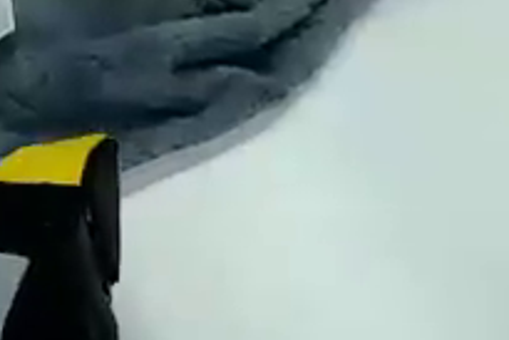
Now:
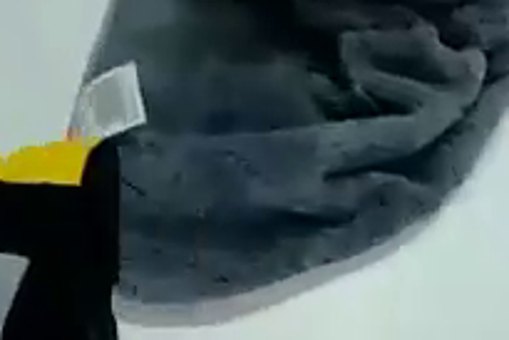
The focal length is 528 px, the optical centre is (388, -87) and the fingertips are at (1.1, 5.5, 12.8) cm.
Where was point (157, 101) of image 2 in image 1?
[40, 27]
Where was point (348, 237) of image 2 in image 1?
[198, 125]
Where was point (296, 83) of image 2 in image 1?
[166, 2]
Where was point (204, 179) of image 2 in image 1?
[67, 80]
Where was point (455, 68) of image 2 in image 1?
out of view
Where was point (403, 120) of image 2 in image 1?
[245, 15]
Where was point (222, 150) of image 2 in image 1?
[85, 54]
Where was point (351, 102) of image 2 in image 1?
[205, 9]
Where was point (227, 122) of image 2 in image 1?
[98, 38]
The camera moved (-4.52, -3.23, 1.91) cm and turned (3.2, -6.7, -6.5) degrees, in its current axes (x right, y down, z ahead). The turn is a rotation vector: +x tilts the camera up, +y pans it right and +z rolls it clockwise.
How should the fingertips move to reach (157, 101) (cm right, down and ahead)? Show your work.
Match in image 1: (40, 27)
Lens distortion: too large to triangulate
Depth ≈ 20.0 cm
Right of the camera ≈ -9.9 cm
Down from the camera ≈ 8.0 cm
From the fingertips = (right, down, depth) − fingertips = (-9.9, 8.0, 20.0) − (1.1, 5.5, 12.8) = (-11.0, 2.5, 7.2) cm
Between the fingers? no
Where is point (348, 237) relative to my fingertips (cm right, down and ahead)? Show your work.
Match in image 1: (198, 125)
Lens distortion: too large to triangulate
Depth ≈ 15.9 cm
Right of the camera ≈ -1.4 cm
Down from the camera ≈ 11.3 cm
From the fingertips = (right, down, depth) − fingertips = (-1.4, 11.3, 15.9) − (1.1, 5.5, 12.8) = (-2.5, 5.8, 3.1) cm
Between the fingers? no
